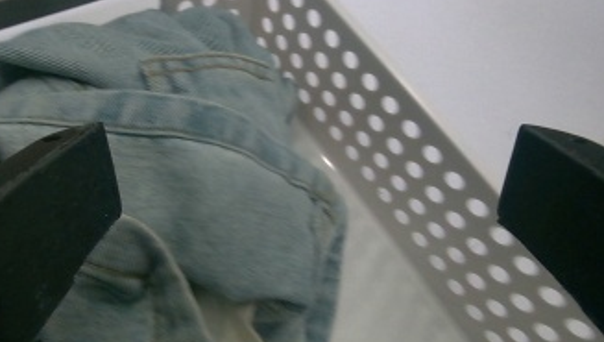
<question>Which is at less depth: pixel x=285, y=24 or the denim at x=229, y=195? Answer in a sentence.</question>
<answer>Of pixel x=285, y=24 and the denim at x=229, y=195, the camera is closer to the denim at x=229, y=195.</answer>
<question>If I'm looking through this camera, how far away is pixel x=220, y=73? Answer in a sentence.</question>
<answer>From the lens, pixel x=220, y=73 is about 14.8 cm away.</answer>
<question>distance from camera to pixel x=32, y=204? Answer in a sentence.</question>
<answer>The distance between the lens and pixel x=32, y=204 is 6.2 cm.</answer>
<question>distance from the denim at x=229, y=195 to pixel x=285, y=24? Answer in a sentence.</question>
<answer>The denim at x=229, y=195 and pixel x=285, y=24 are 13.6 cm apart.</answer>
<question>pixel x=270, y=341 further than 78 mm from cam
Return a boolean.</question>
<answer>true</answer>
